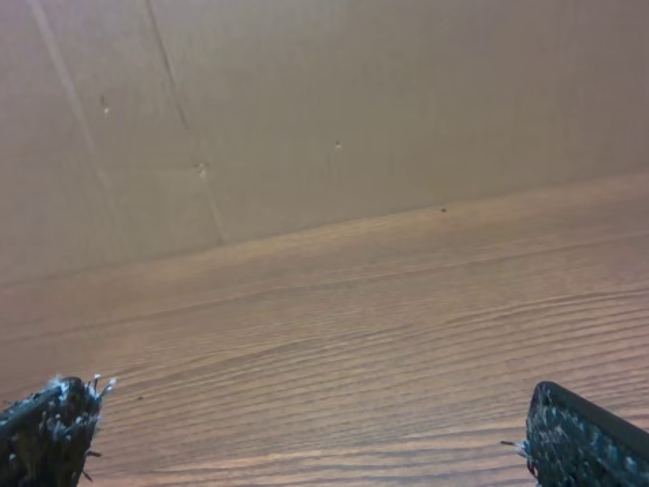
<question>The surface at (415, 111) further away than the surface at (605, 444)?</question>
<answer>yes</answer>
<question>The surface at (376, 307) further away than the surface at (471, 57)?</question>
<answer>no</answer>
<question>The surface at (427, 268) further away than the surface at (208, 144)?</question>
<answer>no</answer>
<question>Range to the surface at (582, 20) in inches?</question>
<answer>20.9</answer>
